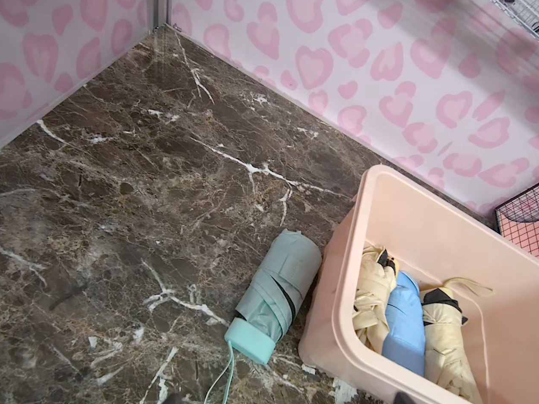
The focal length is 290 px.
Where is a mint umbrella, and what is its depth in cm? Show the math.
Pixel: (273, 295)
Opposite edges: (235, 316), (278, 340)
Apparent size = √((278 − 235)² + (340 − 316)²) = 49 px
Physical size ≈ 5.4 cm
Depth = focal length × physical size / apparent size = 290 × 5.4 / 49 = 32.0 cm
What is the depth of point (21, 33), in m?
0.345
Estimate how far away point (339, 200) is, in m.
0.491
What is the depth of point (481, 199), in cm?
63.5
